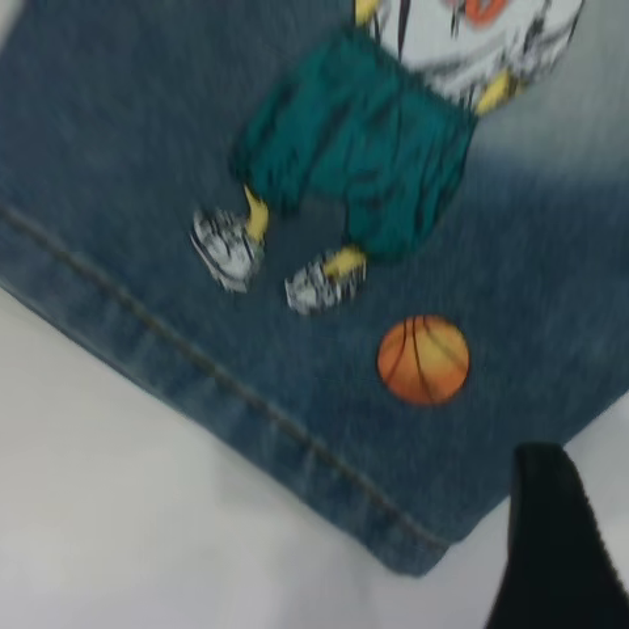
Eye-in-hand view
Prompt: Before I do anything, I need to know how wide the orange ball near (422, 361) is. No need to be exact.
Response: about 3 cm

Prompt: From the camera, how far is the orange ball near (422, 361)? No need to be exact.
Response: about 25 cm

